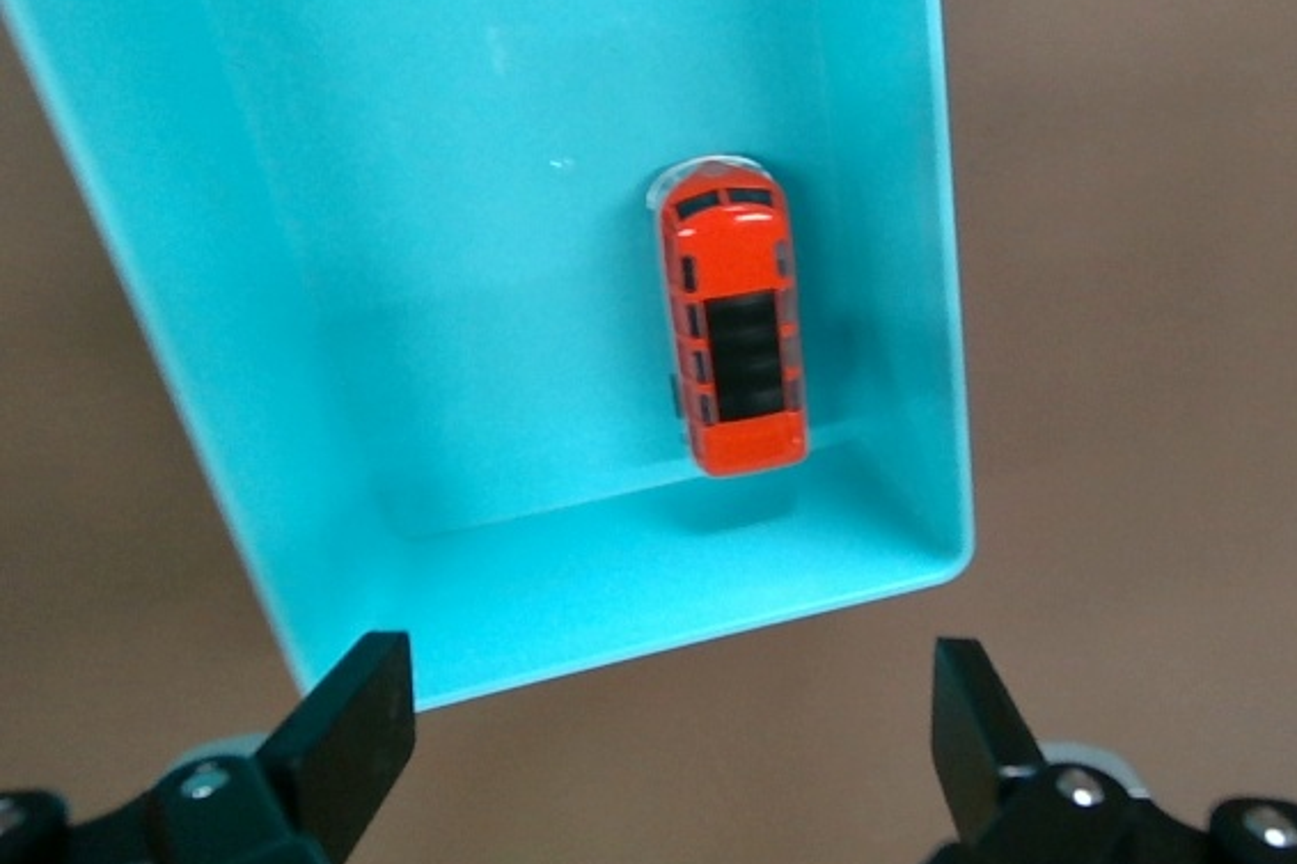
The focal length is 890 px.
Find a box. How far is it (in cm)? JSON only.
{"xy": [299, 191], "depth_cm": 33.6}
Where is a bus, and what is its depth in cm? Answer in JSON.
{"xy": [734, 349], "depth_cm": 33.5}
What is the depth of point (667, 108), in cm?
35.3
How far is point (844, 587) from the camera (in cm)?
32.8
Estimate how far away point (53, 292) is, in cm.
33.3
